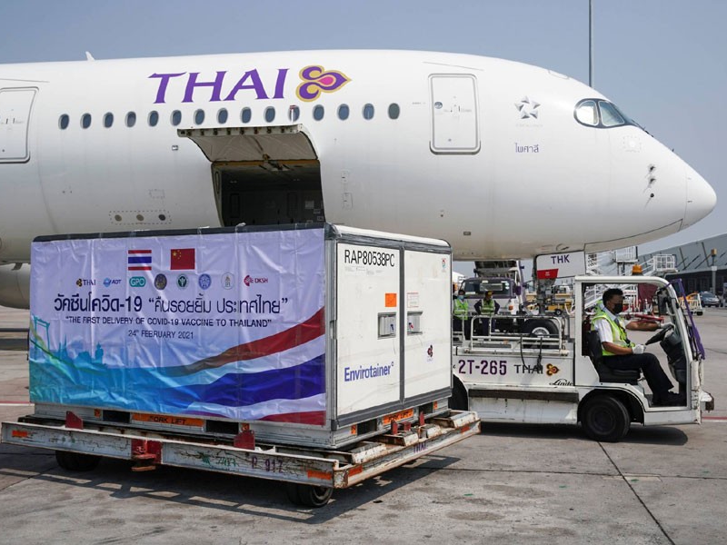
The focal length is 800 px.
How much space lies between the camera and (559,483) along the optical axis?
24.4 ft

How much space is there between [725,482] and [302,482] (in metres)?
4.04

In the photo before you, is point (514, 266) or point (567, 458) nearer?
point (567, 458)

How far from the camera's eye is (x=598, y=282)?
973cm

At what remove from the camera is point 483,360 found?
33.0ft

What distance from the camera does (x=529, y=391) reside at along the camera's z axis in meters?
9.66

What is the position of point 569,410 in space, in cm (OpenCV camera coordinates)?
(246, 165, 956)

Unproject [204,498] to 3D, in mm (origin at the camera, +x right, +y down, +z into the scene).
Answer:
(-1410, 2008, 7083)

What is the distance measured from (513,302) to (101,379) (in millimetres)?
25057

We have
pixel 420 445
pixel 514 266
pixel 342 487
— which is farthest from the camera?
pixel 514 266

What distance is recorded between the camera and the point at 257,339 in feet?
22.9

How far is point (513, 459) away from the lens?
8.51 m

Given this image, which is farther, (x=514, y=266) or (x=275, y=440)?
(x=514, y=266)

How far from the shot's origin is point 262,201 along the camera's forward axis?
16.8 metres

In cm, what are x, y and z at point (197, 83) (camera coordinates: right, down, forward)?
(-321, -366, 1540)

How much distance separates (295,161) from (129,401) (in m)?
7.90

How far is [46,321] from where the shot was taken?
27.3 feet

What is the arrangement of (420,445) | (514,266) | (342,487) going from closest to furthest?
(342,487) → (420,445) → (514,266)

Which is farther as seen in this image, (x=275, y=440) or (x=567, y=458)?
(x=567, y=458)

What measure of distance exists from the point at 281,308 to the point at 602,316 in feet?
14.4

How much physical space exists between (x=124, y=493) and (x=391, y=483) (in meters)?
2.46

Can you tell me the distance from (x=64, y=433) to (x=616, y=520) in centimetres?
522

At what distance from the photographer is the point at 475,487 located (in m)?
7.31
